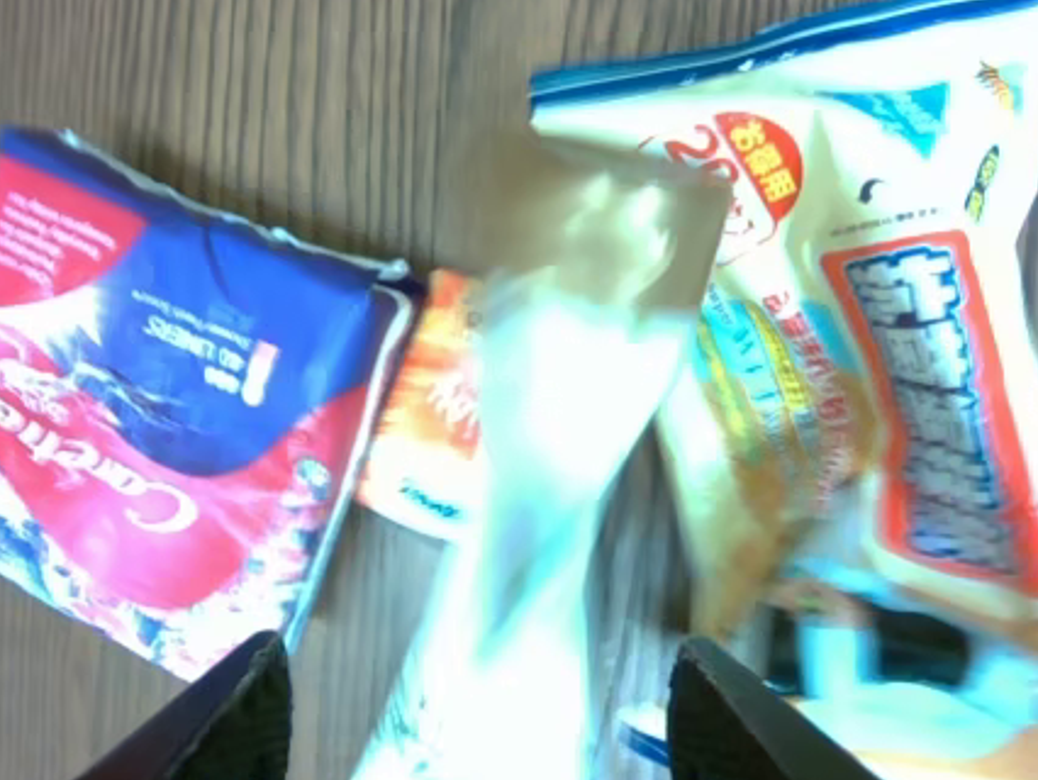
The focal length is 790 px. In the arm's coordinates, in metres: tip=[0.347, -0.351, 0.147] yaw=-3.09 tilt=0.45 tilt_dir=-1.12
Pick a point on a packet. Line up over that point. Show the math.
Packet: pixel (171, 344)
Spot straight below the gripper: (568, 494)
Error right in the image ~ -0.104 m
Error up in the image ~ 0.044 m
Image right, in the arm's axes = (cos(yaw), sin(yaw)) = (cos(-3.09), sin(-3.09)) = (-0.999, -0.052)
Image up, in the arm's axes = (-sin(yaw), cos(yaw)) = (0.052, -0.999)
Move = error right * image right + error up * image up = -0.104 * (-0.999, -0.052) + 0.044 * (0.052, -0.999) = (0.106, -0.039) m
Target = tip + move = (0.347, -0.351) + (0.106, -0.039) = (0.453, -0.390) m
Distance to move = sqrt(0.106**2 + (-0.039)**2) = 0.113 m
Lined up already (within 0.02 m)? 0.113 >= 0.02, so no
